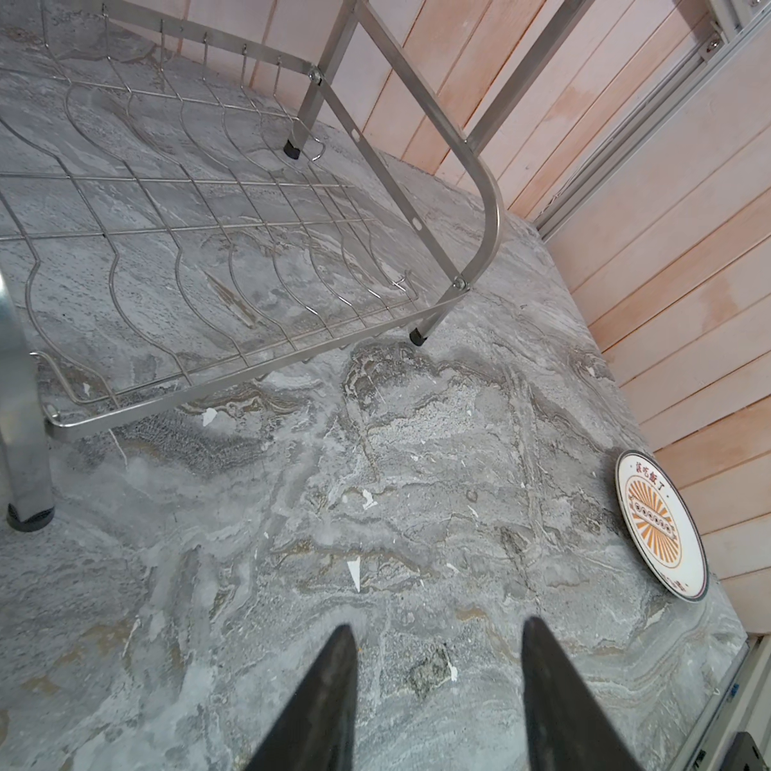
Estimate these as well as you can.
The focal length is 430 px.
Q: In the gripper's frame of reference, is the dish rack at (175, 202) up or down from the jaws' axis, and how much?
[1] down: 6.2 cm
[2] up: 6.2 cm
A: [2] up: 6.2 cm
Q: For alignment with the dish rack, is a left correction of the hand required?
[1] No
[2] Yes
A: [2] Yes
Q: By how much should the gripper move forward to bring its tips level with the dish rack?
[1] 59.5 cm
[2] 29.2 cm
[3] 121.1 cm
[4] 14.3 cm
A: [2] 29.2 cm
